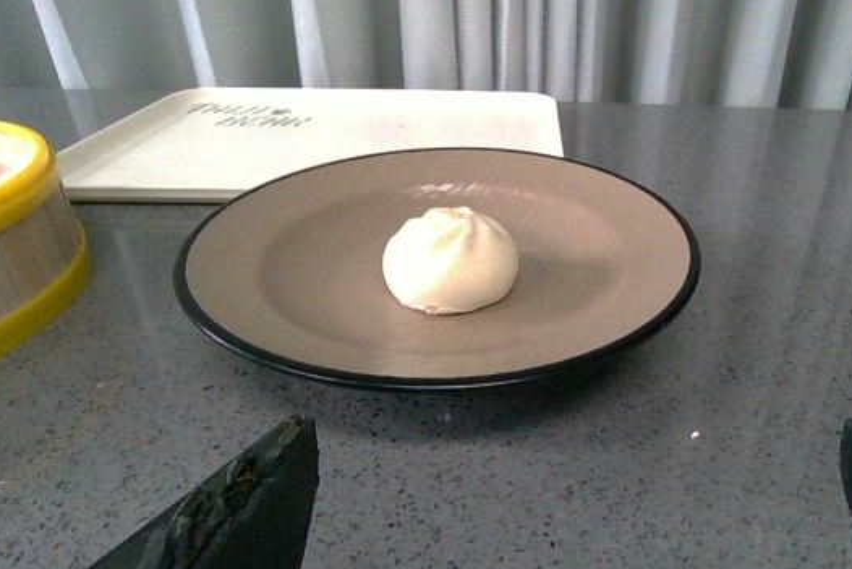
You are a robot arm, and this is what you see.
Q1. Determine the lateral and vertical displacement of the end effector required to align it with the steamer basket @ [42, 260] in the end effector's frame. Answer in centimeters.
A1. 23.5 cm to the left, then 7.1 cm down

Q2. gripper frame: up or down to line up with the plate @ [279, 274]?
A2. down

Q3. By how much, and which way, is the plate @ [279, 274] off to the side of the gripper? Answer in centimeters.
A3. 11.4 cm to the left

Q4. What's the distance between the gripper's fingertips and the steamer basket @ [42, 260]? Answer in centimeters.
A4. 31.5 cm

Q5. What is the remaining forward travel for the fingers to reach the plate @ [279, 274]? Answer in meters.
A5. 0.179 m

